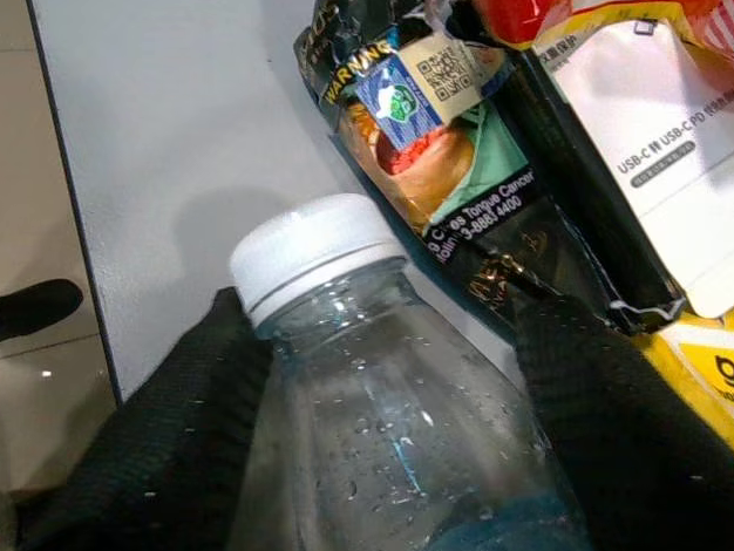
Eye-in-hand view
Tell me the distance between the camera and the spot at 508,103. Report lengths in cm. 10.9 centimeters
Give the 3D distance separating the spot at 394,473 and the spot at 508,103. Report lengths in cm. 8.3 centimeters
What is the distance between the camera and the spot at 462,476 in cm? 7.3 centimeters
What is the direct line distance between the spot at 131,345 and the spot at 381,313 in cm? 4.6 centimeters
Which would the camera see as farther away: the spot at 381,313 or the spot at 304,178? the spot at 304,178
